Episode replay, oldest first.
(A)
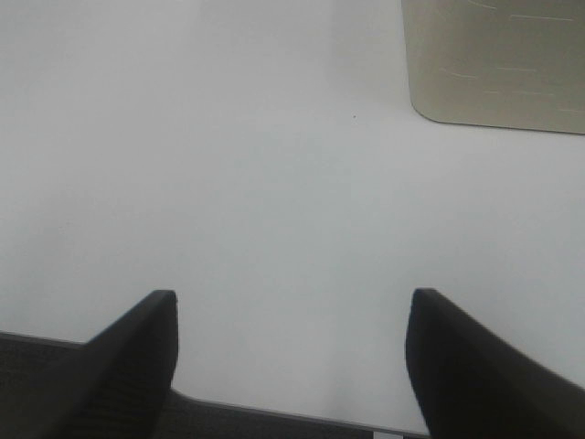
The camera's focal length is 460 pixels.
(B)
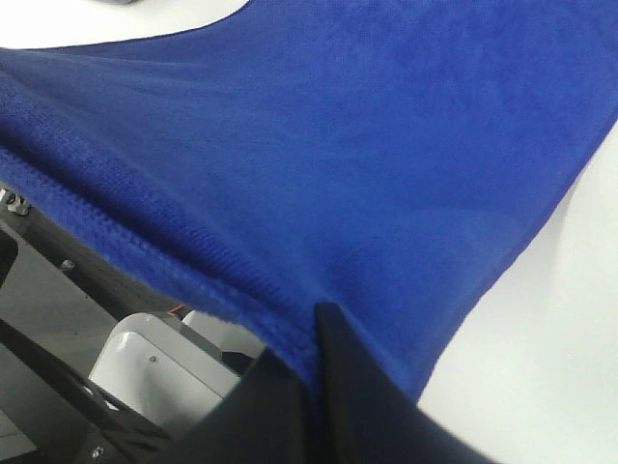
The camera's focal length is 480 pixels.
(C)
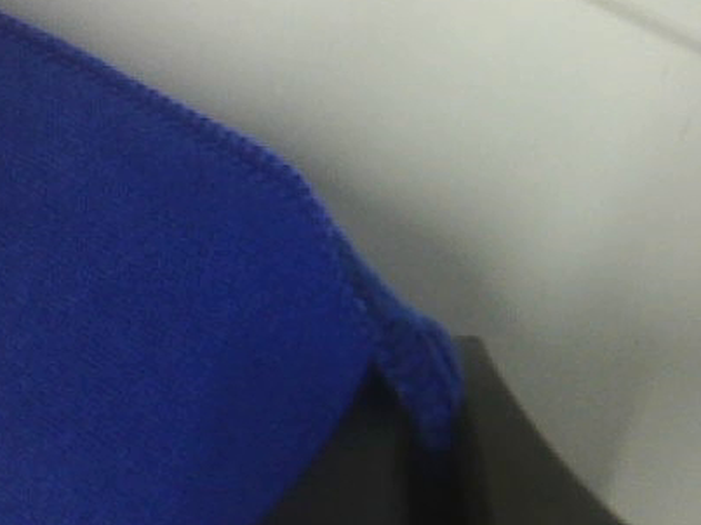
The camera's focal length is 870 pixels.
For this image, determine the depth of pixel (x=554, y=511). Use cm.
Approximately 7.8 centimeters.
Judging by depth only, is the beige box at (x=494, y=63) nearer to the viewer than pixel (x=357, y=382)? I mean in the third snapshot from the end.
No.
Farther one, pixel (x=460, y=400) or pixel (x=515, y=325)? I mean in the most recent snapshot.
Pixel (x=515, y=325).
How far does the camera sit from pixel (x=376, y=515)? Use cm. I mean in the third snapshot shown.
Approximately 7.8 centimeters.
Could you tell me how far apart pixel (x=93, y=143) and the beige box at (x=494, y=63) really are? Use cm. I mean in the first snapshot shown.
Approximately 37.3 centimeters.
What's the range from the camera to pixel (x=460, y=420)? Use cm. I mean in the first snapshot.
Approximately 9.2 centimeters.
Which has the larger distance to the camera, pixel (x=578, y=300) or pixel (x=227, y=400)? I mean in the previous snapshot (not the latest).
Pixel (x=578, y=300).
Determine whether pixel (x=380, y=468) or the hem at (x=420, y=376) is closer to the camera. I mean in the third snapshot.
Pixel (x=380, y=468).
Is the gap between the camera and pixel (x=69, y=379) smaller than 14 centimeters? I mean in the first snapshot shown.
Yes.
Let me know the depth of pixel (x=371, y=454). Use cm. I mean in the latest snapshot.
Approximately 8.9 centimeters.
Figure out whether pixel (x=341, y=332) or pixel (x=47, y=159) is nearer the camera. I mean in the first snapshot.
Pixel (x=341, y=332).
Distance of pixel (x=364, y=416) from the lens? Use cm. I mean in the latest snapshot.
Approximately 9.6 centimeters.
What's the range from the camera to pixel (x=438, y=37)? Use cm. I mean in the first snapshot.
Approximately 39.3 centimeters.
